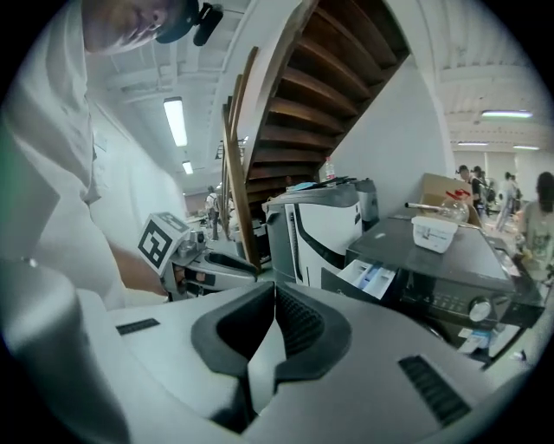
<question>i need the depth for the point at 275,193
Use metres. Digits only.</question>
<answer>2.188</answer>
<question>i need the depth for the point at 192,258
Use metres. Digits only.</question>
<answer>0.172</answer>
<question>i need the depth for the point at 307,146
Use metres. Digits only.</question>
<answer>1.545</answer>
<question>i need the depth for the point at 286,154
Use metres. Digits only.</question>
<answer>1.568</answer>
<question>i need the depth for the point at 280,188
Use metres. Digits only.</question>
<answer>2.129</answer>
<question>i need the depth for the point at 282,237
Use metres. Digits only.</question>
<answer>0.954</answer>
